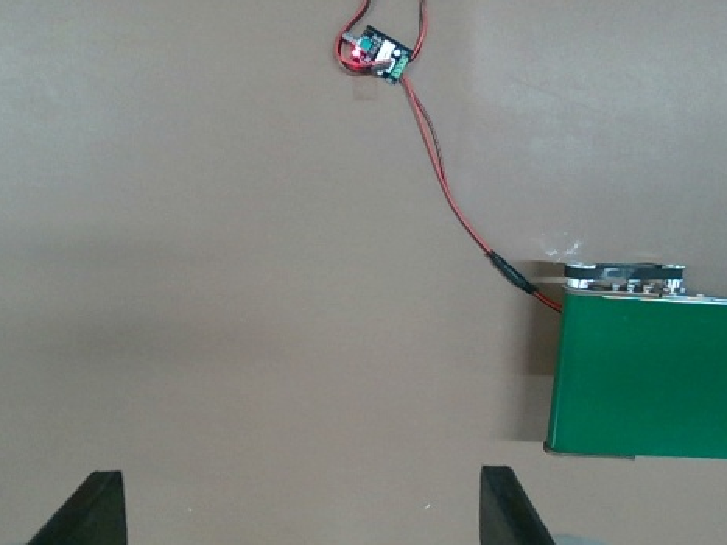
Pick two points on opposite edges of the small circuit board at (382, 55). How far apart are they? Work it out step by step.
True size ≈ 5.0 cm
Edge pixels: (356, 41), (404, 68)
Apparent size = √((404 - 356)² + (68 - 41)²) = 55 px
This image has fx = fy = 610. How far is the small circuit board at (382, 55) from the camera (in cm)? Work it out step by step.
Depth = focal length · true size / apparent size = 610 · 5.0 / 55 = 55.5 cm
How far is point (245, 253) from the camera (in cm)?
59.4
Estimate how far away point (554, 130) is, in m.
0.576
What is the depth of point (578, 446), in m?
0.553
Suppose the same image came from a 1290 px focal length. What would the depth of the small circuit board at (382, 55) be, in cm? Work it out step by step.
Depth = focal length · true size / apparent size = 1290 · 5.0 / 55 = 117.3 cm
